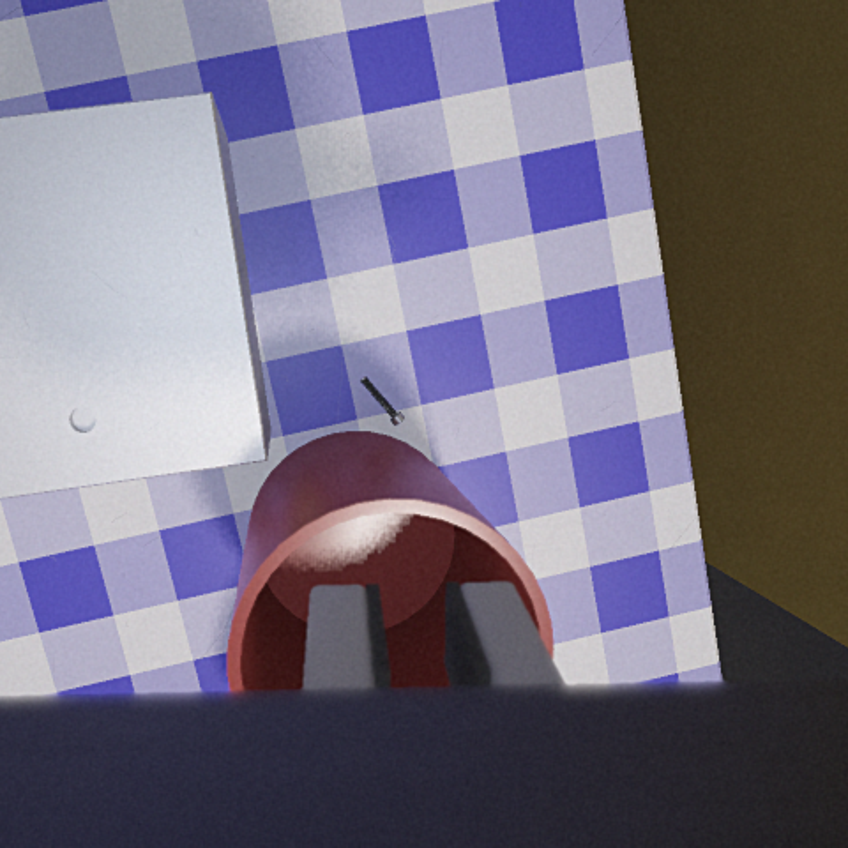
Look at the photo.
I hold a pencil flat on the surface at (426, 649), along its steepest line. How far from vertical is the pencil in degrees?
0°
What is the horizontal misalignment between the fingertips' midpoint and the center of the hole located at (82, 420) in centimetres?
7.3 centimeters
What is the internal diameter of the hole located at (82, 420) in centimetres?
0.7 centimeters
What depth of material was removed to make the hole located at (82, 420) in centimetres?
0.3 centimeters
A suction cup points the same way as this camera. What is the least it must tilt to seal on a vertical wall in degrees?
77°
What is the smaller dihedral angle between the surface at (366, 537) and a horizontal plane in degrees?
0°
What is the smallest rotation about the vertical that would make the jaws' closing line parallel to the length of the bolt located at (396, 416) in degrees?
50°
